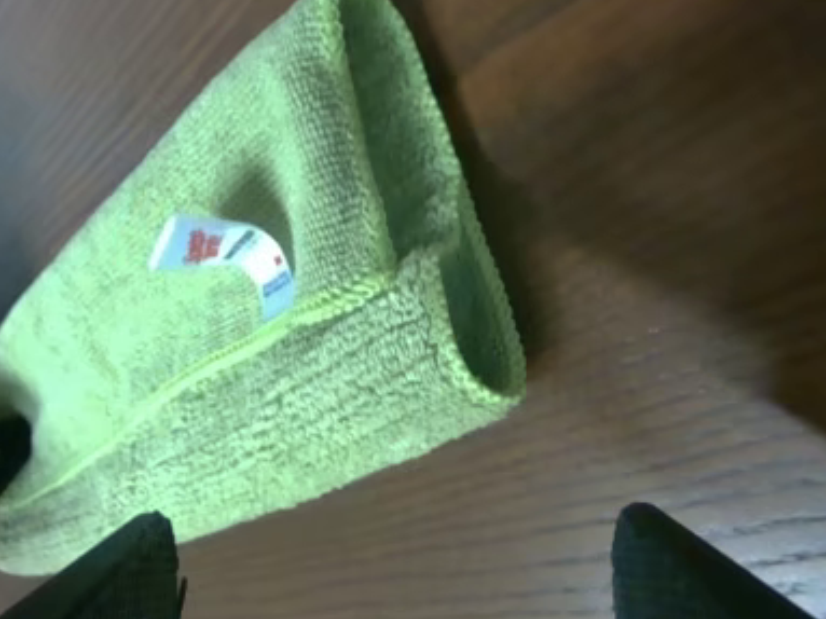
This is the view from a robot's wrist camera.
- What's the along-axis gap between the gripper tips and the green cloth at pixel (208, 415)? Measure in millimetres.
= 85
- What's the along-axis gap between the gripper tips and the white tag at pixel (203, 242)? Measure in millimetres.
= 85
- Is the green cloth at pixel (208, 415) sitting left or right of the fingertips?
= left
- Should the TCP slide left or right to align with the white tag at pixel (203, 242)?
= left
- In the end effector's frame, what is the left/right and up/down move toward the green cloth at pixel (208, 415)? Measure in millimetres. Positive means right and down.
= -47, 33
